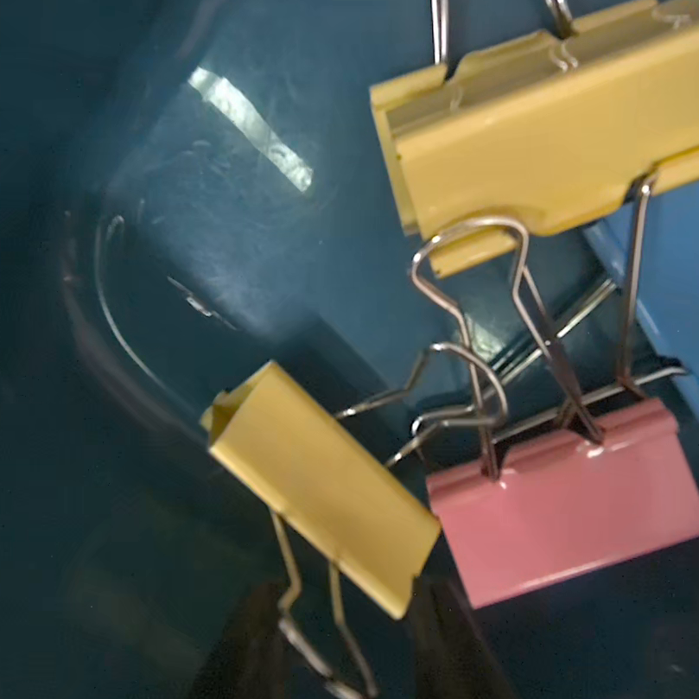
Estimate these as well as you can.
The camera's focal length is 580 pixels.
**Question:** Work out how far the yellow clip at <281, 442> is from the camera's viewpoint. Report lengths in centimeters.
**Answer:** 10.4 cm

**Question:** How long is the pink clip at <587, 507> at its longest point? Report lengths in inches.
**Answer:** 2.0 in

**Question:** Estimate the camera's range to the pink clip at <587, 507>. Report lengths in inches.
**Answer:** 4.6 in

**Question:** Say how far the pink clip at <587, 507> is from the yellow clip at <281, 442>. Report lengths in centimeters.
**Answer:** 6.3 cm

